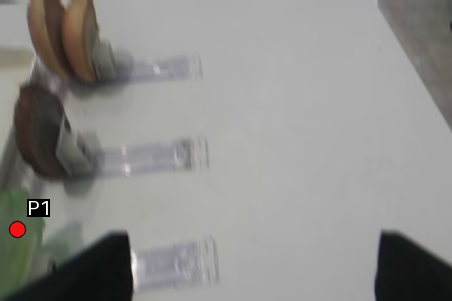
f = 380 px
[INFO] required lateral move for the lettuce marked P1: left
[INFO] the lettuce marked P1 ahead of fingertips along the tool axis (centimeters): 15.1
